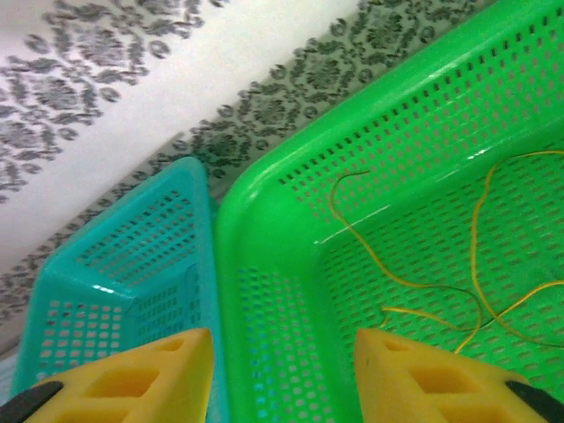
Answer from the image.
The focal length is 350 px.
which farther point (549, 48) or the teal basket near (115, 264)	teal basket near (115, 264)
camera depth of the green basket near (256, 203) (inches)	10.5
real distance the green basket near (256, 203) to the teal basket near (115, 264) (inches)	8.8
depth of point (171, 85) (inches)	11.3
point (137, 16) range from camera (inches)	9.5
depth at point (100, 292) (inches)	16.1
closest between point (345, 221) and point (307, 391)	point (307, 391)
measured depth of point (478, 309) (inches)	8.9
